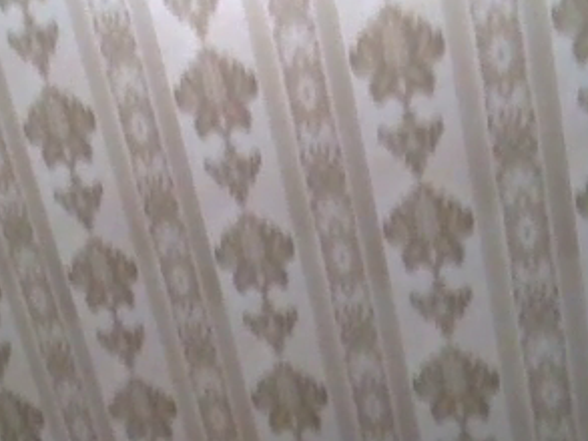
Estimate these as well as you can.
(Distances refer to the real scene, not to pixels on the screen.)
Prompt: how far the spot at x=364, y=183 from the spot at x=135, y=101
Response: 194 mm

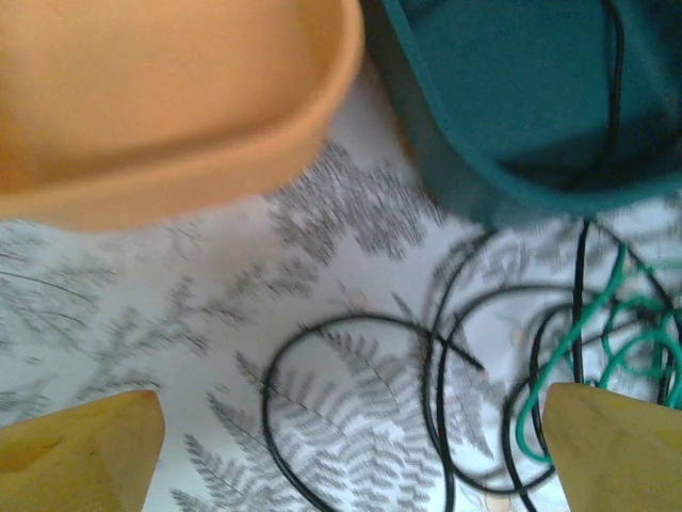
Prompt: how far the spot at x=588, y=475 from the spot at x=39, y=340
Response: 198 mm

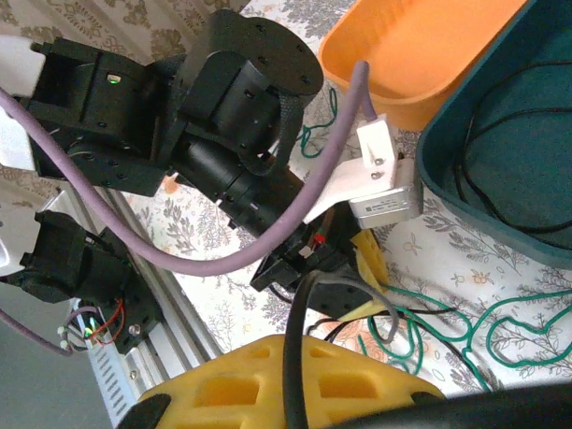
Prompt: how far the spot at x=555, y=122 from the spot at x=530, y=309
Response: 165 mm

